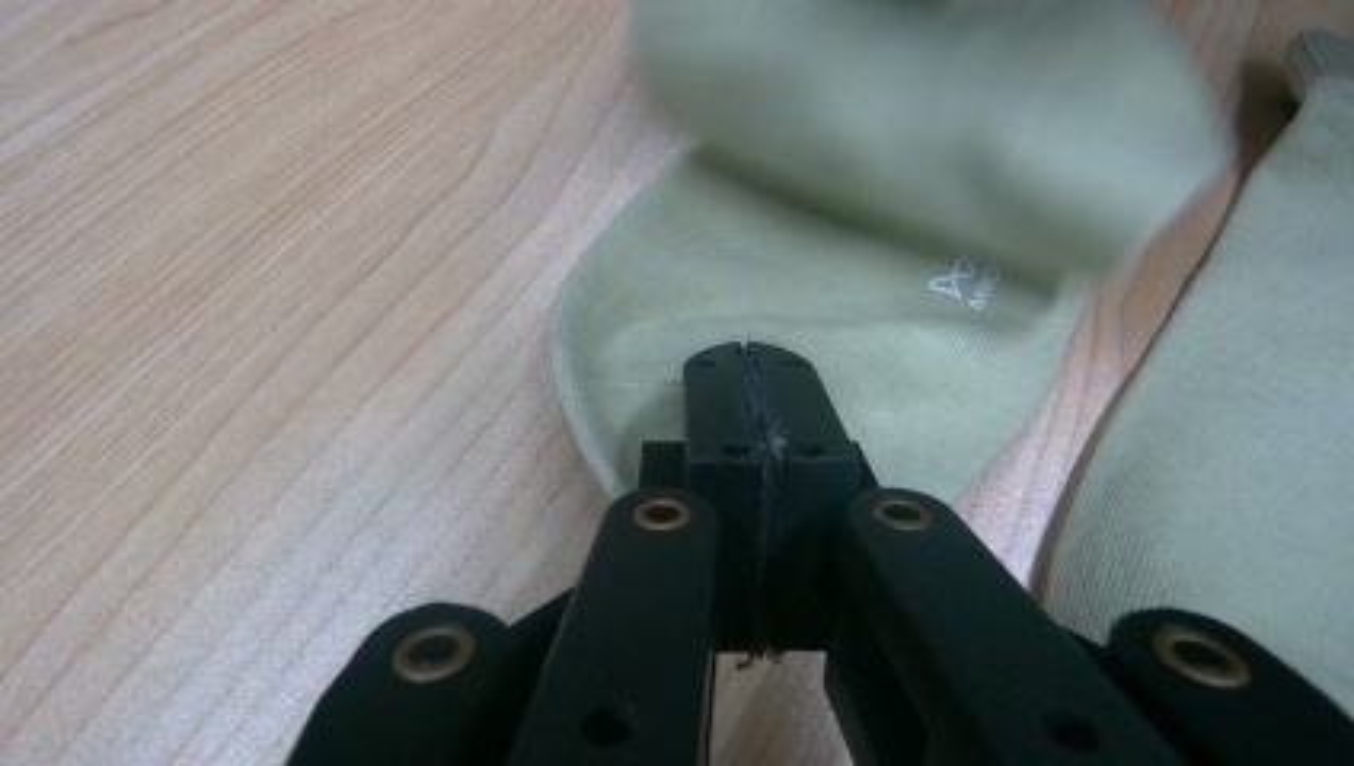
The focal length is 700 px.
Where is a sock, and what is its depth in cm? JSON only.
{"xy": [956, 151], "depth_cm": 12.7}
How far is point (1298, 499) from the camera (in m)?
0.11
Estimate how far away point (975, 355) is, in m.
0.10
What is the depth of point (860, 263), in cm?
11.2
